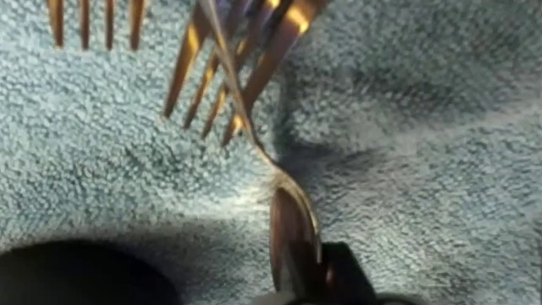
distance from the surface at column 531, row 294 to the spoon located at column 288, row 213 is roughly 3.8 inches
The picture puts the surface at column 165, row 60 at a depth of 6.2 inches.
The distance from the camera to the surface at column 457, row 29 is 6.3 inches.
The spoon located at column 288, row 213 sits 7.1 inches from the camera.
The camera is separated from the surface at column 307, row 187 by 7.3 inches.
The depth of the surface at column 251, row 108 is 6.5 inches.
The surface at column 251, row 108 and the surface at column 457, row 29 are 2.1 inches apart.
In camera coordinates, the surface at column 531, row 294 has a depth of 8.6 inches.
